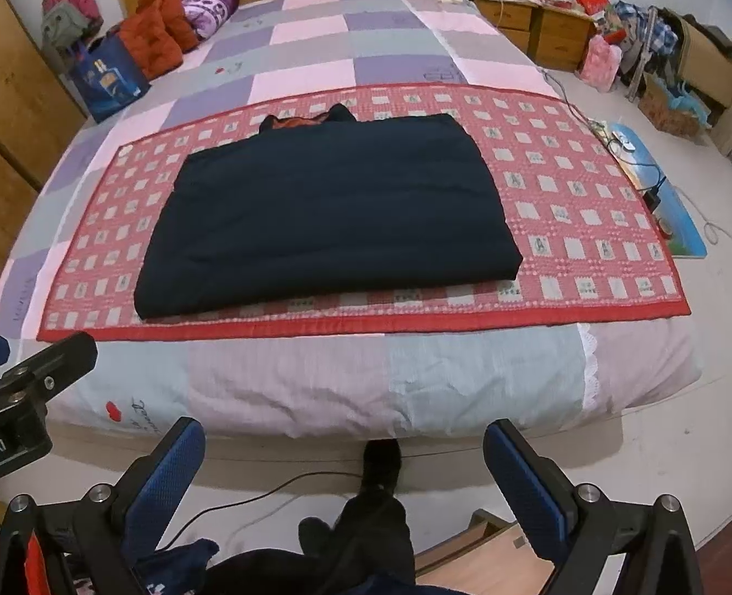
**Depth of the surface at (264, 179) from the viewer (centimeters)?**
55.4 cm

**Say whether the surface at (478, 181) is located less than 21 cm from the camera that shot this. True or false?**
false

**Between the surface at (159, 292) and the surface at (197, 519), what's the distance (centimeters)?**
73.8 cm

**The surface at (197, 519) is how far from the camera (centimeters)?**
75.2 cm

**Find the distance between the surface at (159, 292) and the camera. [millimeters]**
481 mm

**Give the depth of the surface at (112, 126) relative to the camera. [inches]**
36.0 in

